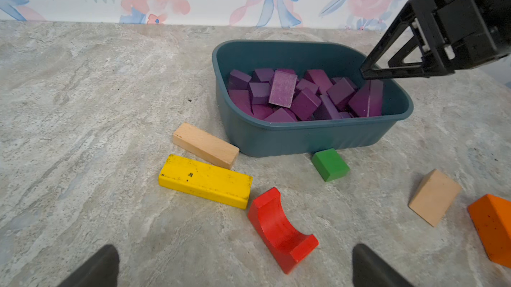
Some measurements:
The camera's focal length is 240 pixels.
Q1. distance left right from fingers to the dark teal storage bin at column 306, row 135 in centimetres? Digits only. Positive means right.
A1. 7.5

Q2. What's the approach distance from the fingertips to the dark teal storage bin at column 306, row 135 in centimetres? Digits only.
A2. 16.0

